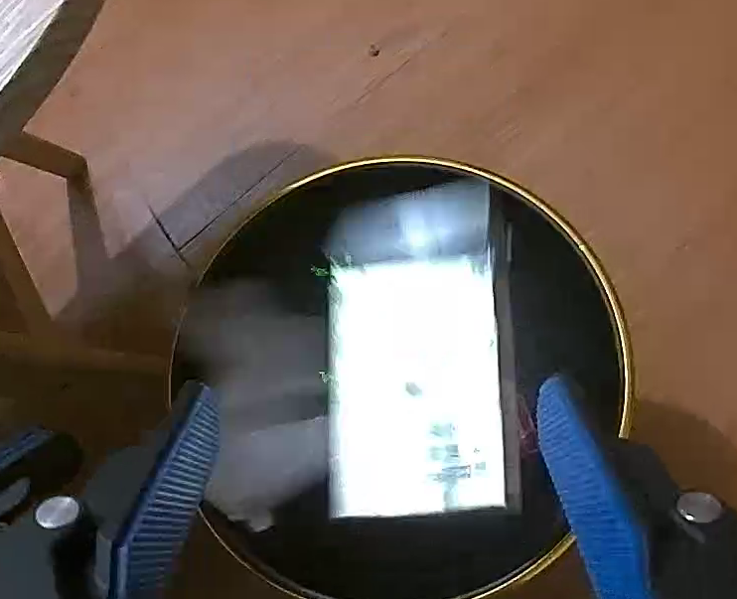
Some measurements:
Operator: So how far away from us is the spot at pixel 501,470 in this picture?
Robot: About 287 millimetres
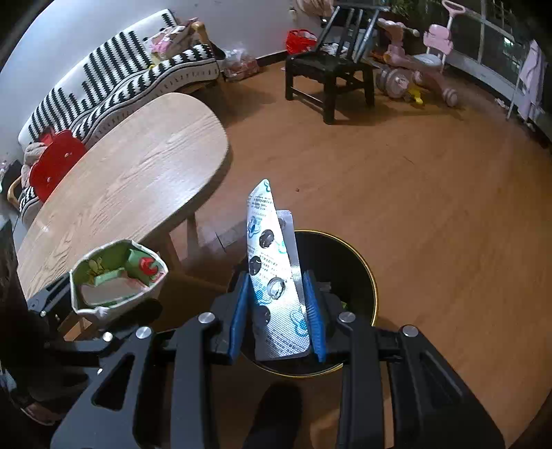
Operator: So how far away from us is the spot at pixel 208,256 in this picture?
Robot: About 675 millimetres
